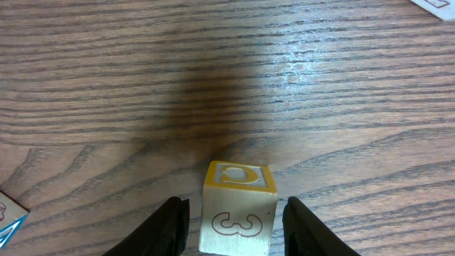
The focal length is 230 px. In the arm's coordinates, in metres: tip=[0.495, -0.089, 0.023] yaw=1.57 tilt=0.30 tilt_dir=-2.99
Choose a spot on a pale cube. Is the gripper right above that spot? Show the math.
Pale cube: at (239, 180)
Where the gripper would land: (226, 210)
Offset right in the image: about 0.005 m
Offset up in the image: about 0.011 m
Image right, in the arm's axes = (cos(yaw), sin(yaw)) = (cos(1.57), sin(1.57)) = (0.001, 1.000)
Image up, in the arm's axes = (-sin(yaw), cos(yaw)) = (-1.000, 0.001)
Move = offset right * image right + offset up * image up = 0.005 * (0.001, 1.000) + 0.011 * (-1.000, 0.001) = (-0.011, 0.005) m
Goal = tip + move = (0.495, -0.089) + (-0.011, 0.005) = (0.484, -0.084) m
Distance to move = sqrt((-0.011)^2 + 0.005^2) = 0.012 m
Lined up (within 0.02 m)? 0.012 < 0.02, so yes
